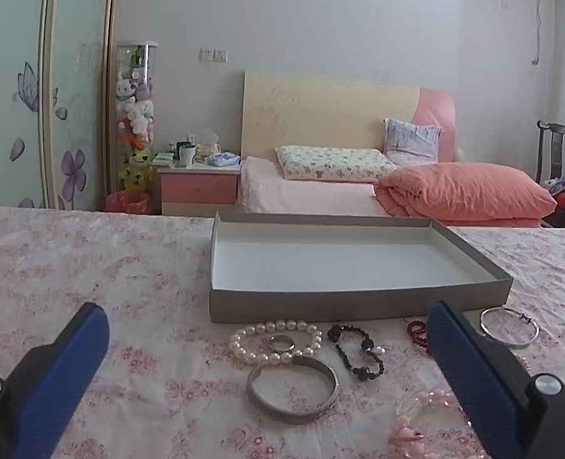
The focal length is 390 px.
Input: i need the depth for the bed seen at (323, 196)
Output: 1.76 metres
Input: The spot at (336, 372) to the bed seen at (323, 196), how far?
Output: 1.50 metres
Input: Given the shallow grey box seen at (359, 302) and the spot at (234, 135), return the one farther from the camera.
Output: the spot at (234, 135)
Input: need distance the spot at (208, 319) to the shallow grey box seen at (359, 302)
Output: 0.14 metres
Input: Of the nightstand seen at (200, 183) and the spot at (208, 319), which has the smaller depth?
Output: the spot at (208, 319)
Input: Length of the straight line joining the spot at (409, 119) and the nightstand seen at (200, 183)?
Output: 1.44 metres
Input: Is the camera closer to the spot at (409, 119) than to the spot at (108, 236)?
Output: nope
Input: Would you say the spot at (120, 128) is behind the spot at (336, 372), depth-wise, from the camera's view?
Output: yep
